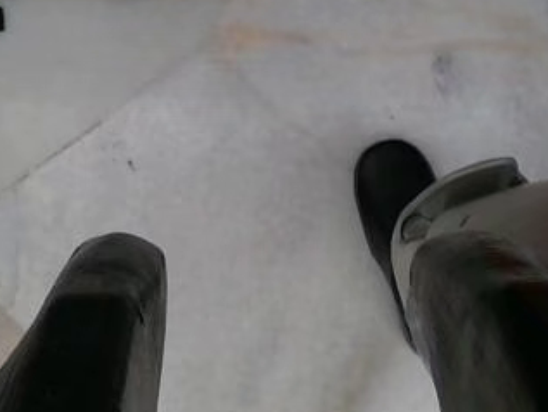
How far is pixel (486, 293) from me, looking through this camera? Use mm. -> Roughly 79 mm.
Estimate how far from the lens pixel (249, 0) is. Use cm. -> Its depth is about 61.7 cm.
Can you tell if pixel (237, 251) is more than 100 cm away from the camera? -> no
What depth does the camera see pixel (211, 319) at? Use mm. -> It's about 651 mm away.
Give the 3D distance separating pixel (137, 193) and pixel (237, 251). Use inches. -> They're about 4.2 in apart.
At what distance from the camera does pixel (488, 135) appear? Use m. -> I'd estimate 0.617 m.
